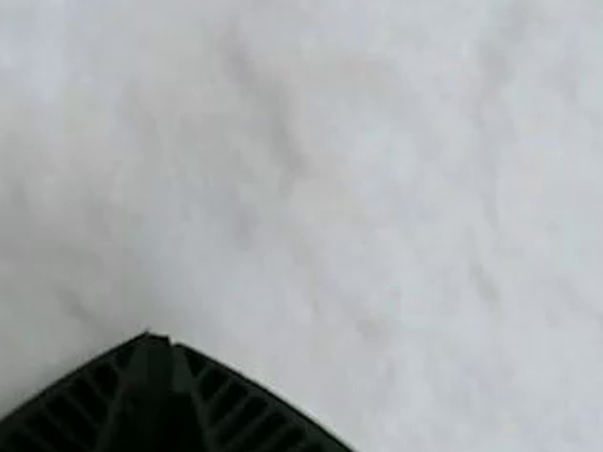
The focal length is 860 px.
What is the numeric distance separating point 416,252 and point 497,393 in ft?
0.080

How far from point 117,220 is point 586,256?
7.0cm

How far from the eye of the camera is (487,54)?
129 mm

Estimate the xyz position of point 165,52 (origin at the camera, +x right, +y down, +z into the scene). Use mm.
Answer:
(-20, -26, 128)

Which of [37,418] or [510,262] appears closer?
[37,418]

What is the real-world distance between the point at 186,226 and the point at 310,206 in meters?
0.019

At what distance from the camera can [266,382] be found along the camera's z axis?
0.132 metres

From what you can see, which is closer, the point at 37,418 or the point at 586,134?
the point at 37,418

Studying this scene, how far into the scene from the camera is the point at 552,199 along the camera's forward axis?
131mm

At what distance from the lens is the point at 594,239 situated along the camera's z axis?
0.131 metres

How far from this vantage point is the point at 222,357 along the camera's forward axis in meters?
0.132

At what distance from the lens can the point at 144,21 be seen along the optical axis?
0.420 ft

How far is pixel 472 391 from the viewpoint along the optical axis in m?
0.133

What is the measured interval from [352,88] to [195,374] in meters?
0.048

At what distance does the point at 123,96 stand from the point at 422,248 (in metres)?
0.051

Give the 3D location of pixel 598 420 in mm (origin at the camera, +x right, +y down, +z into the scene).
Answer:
(44, 29, 133)

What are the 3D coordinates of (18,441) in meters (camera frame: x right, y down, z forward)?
(-0.035, 0.027, 0.104)

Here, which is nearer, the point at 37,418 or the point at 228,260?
the point at 37,418

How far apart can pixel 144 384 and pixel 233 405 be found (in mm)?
13

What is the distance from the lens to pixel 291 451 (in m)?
0.106

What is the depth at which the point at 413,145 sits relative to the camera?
0.426 ft
